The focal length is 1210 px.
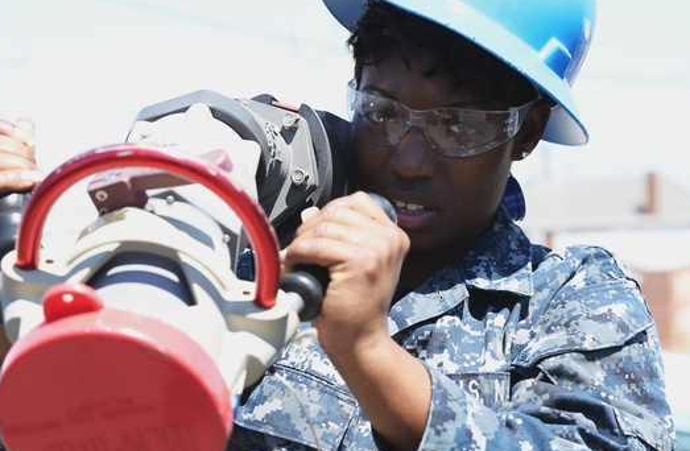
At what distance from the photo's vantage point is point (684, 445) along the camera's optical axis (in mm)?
14008

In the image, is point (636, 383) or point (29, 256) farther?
point (636, 383)

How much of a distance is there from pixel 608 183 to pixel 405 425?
5175 centimetres

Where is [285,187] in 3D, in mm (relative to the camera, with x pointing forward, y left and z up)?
(1490, 73, 46)

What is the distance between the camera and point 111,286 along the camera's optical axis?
1.07 metres

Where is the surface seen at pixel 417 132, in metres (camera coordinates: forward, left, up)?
(1.58, -0.09, 0.12)

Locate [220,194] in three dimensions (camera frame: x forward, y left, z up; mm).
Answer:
(1109, 114, 28)

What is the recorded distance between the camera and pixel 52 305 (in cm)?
102

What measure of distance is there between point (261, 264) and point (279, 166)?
385 millimetres

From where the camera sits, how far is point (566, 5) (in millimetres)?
1650

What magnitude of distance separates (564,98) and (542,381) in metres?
0.40

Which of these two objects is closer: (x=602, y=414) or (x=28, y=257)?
(x=28, y=257)

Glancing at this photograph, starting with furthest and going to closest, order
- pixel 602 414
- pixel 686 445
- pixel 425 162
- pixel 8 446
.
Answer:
pixel 686 445 > pixel 425 162 > pixel 602 414 > pixel 8 446

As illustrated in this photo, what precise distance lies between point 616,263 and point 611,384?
0.88 ft

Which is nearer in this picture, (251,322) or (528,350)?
(251,322)

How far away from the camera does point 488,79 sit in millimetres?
1617

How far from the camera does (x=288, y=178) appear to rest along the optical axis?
149cm

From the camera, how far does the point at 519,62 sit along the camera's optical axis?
157 centimetres

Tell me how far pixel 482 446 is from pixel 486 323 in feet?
1.19

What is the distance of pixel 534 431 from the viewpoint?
131cm

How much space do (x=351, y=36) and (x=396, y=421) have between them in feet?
2.26

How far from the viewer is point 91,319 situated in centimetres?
100

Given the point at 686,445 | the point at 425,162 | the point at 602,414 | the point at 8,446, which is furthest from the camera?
the point at 686,445
